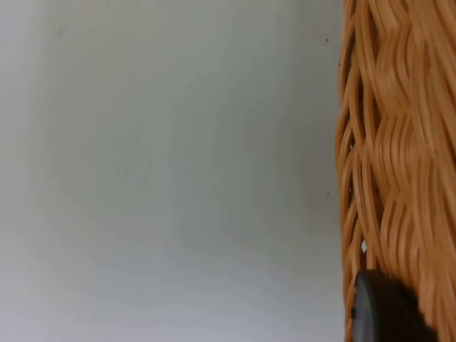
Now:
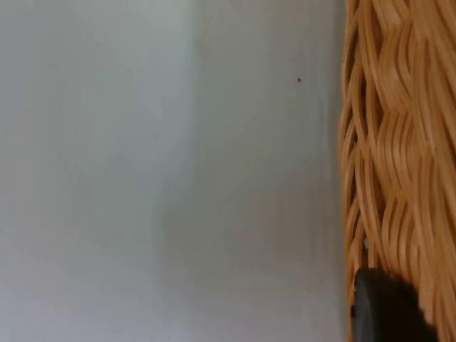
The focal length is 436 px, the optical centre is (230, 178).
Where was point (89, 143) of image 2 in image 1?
[227, 68]
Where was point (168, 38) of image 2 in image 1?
[263, 21]
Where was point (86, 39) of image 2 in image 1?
[226, 17]
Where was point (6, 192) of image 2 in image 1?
[190, 86]
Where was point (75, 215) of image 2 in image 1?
[221, 102]
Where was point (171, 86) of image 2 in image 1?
[265, 44]
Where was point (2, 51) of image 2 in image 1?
[189, 18]
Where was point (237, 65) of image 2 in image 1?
[296, 38]
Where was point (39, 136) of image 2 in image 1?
[205, 61]
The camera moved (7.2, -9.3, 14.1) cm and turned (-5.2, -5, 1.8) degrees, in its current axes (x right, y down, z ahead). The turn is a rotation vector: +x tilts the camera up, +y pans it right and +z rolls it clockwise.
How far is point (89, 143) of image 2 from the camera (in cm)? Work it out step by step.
Same point in image 1: (227, 68)
Lens distortion: small
Corrected for the turn = (227, 68) rotated by (5.2, 5, -1.8) degrees = (261, 24)
Parallax in x = 261 - 89 = 172 px
Pixels from centre = 261 - 230 = 31 px
Depth = (focal length × move right - pixels from centre × move ahead) / parallax = (436 × 7.2 - 31 × 14.1) / 172 = (3139.2 - 437.1) / 172 = 2702.1 / 172 = 15.7 cm
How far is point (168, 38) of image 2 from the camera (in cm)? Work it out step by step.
Same point in image 1: (263, 21)
Lens distortion: small
Corrected for the turn = (263, 21) rotated by (5.2, 5, -1.8) degrees = (298, -29)
Parallax in x = 298 - 168 = 130 px
Pixels from centre = 298 - 230 = 68 px
Depth = (focal length × move right - pixels from centre × move ahead) / parallax = (436 × 7.2 - 68 × 14.1) / 130 = (3139.2 - 958.8) / 130 = 2180.4 / 130 = 16.8 cm
